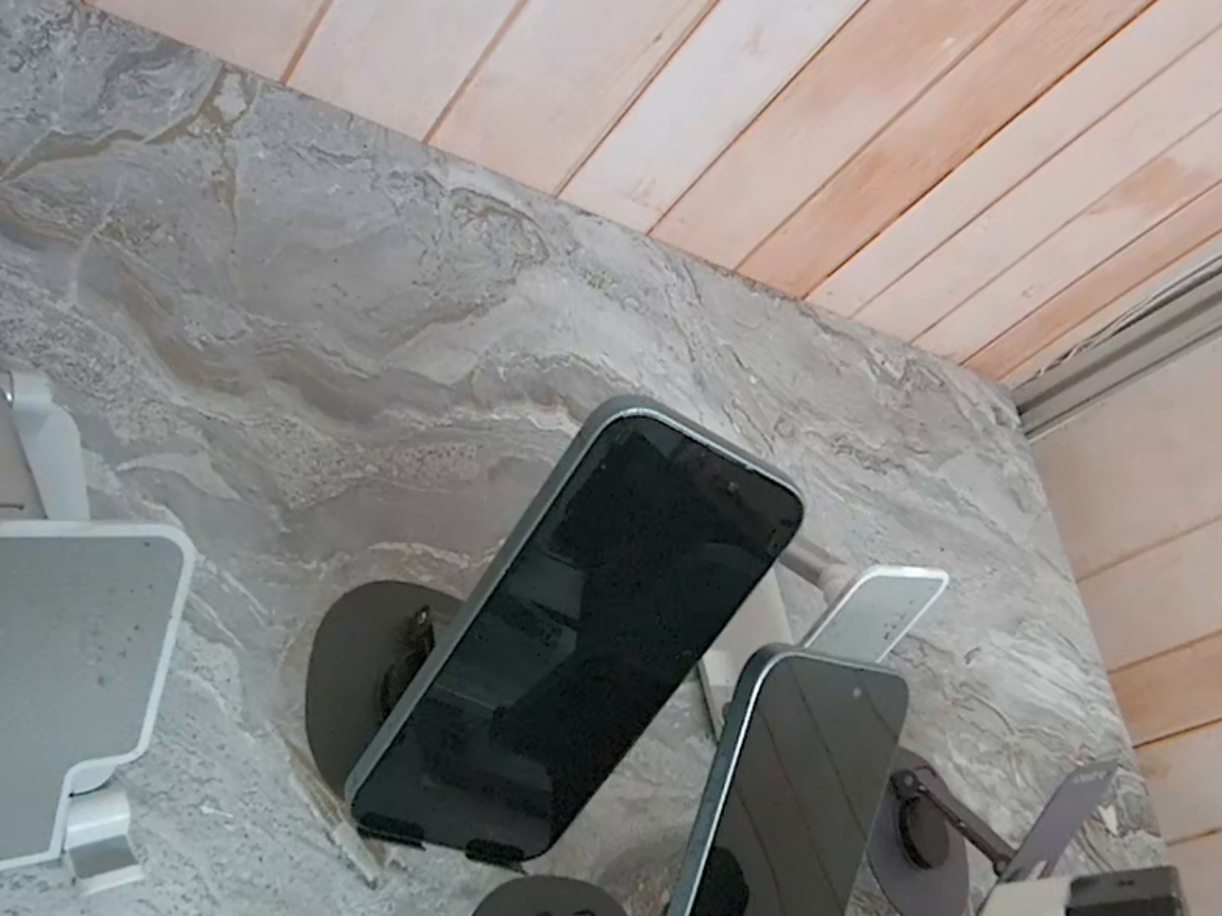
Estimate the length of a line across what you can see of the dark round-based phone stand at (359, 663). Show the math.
Real span ≈ 6.4 cm
Endpoints: (309, 744), (410, 583)
Apparent span = √((410 − 309)² + (744 − 583)²) = 190 px
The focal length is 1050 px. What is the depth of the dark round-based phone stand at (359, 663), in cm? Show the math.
Distance from the camera = focal length × real span ÷ apparent span = 1050 × 6.4 ÷ 190 = 35.4 cm
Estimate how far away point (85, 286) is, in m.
0.343
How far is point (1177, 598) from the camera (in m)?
0.788
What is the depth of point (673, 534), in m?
0.280
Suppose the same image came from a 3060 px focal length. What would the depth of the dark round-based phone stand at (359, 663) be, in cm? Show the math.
Distance from the camera = focal length × real span ÷ apparent span = 3060 × 6.4 ÷ 190 = 103.1 cm
